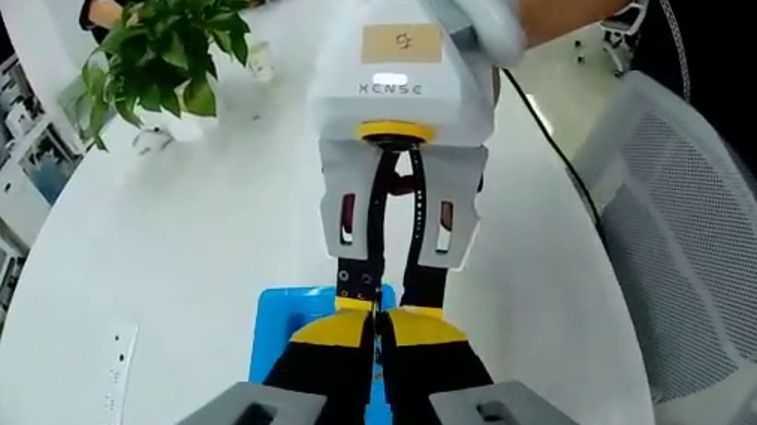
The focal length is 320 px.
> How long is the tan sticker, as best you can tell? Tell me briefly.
It's about 2.5 cm long.
